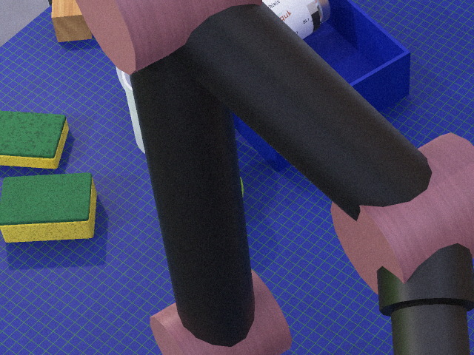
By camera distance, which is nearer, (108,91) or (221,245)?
(221,245)

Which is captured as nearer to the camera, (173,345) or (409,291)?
(409,291)

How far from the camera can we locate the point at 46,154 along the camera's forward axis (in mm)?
1590

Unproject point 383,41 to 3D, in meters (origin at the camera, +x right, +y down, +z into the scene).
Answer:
(0.177, -0.165, 1.617)

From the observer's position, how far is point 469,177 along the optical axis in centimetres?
97.0

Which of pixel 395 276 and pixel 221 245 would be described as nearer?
pixel 395 276

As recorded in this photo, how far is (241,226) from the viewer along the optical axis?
1103 mm

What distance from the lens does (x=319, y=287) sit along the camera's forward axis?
4.832 feet

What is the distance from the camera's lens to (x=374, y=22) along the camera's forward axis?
1.616 meters

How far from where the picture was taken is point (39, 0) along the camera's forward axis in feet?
9.667

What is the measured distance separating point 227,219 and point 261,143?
0.511 m

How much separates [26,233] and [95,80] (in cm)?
25.8

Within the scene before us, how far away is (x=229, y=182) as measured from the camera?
104.4 cm

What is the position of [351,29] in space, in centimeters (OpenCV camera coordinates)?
(14.4, -18.6, 167.5)

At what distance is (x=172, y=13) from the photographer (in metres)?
0.863

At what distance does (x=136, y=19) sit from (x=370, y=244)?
0.836ft

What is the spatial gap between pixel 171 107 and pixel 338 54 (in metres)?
0.764

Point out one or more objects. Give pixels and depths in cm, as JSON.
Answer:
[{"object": "sponge", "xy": [47, 207], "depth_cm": 152.2}]
